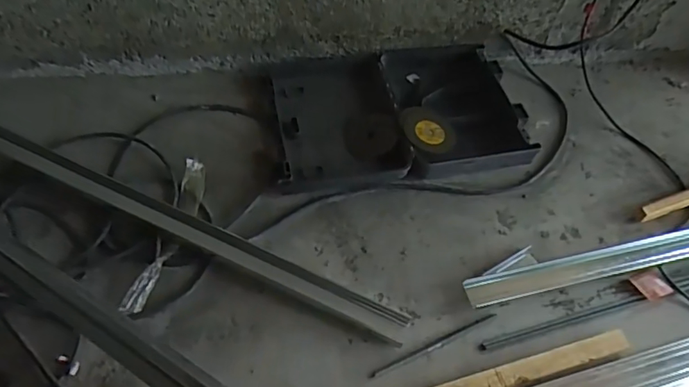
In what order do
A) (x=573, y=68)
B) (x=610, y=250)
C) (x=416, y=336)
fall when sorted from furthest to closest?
1. (x=573, y=68)
2. (x=610, y=250)
3. (x=416, y=336)

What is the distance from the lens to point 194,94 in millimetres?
1062

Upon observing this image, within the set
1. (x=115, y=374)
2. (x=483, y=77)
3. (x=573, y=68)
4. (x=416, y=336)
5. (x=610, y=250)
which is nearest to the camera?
(x=115, y=374)

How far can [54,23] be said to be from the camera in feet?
3.166

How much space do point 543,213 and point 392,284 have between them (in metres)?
0.326

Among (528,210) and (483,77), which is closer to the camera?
(528,210)

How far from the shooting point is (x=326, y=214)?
36.28 inches

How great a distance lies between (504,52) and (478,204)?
1.328 ft

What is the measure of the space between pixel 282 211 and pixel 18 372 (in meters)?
0.449

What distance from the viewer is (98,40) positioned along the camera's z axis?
3.323ft

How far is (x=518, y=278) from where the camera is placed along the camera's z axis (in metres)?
0.865

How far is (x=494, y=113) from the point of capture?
1.004m

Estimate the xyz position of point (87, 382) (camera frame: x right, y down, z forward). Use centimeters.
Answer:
(-35.8, 26.4, 71.6)

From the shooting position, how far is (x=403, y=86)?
1.131 m

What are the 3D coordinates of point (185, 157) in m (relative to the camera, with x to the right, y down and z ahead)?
(-0.291, -0.066, 0.939)

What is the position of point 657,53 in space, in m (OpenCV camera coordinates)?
(0.742, -0.333, 1.220)

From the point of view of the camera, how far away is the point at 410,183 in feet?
3.160

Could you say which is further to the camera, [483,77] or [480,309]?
[483,77]

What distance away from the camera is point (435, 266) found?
2.852ft

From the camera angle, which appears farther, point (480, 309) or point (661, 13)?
point (661, 13)

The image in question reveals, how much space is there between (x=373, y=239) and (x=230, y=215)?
0.823ft

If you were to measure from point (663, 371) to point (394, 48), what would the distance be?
2.537ft

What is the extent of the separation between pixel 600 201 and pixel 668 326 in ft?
0.831
